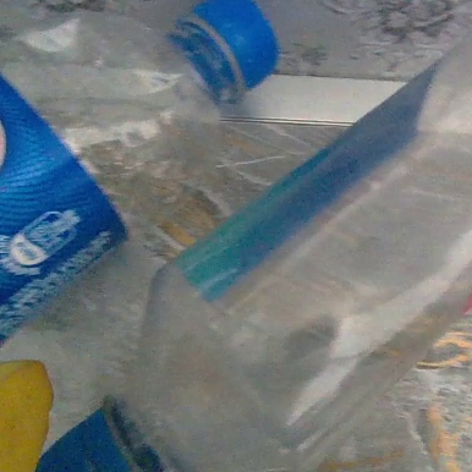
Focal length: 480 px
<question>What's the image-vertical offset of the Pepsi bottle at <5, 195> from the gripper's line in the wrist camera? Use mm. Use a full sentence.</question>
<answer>Relative to where the jaws point in the wrist view, the Pepsi bottle at <5, 195> is 31 mm up.</answer>
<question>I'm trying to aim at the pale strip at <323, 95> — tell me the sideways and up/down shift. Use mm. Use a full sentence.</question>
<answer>The planar move that aligns the end effector with the pale strip at <323, 95> is 13 mm to the right and 32 mm up.</answer>
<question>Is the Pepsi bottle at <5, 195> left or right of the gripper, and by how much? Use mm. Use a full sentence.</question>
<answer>The arm's lateral step to align the jaws with the Pepsi bottle at <5, 195> is 59 mm to the left.</answer>
